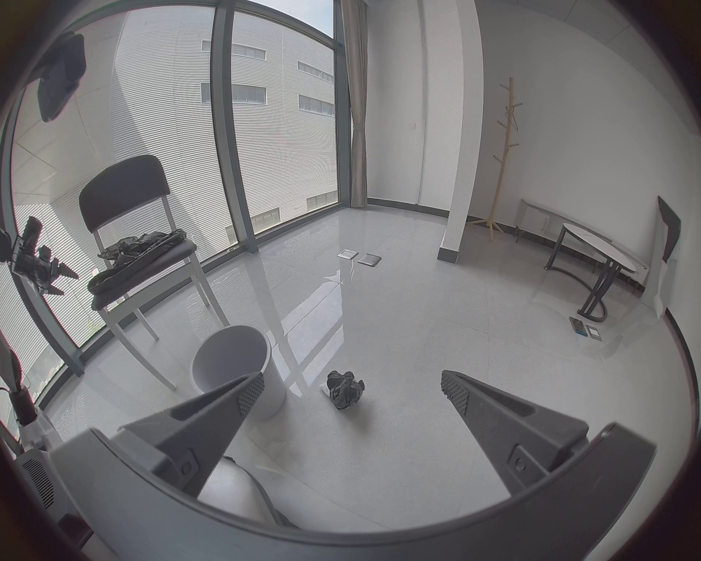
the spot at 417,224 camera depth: 187 centimeters
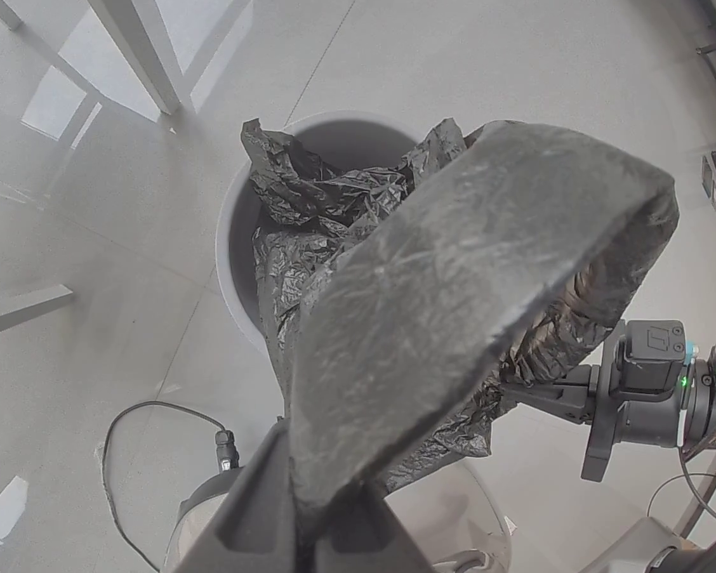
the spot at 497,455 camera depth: 71 centimeters
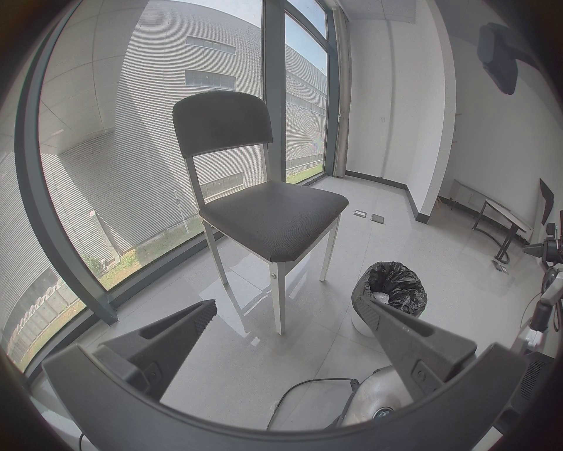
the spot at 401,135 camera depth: 176 centimeters
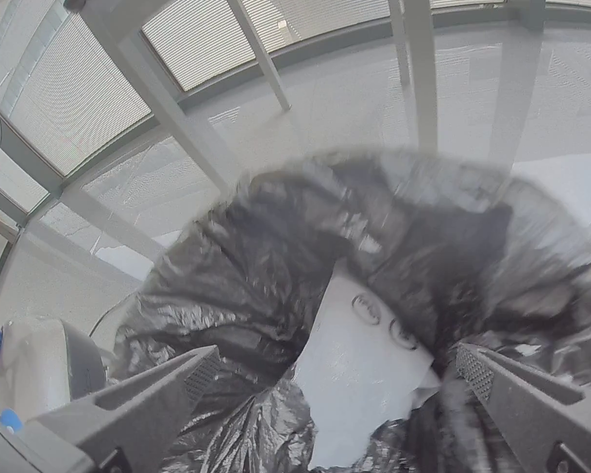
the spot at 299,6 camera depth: 71 centimeters
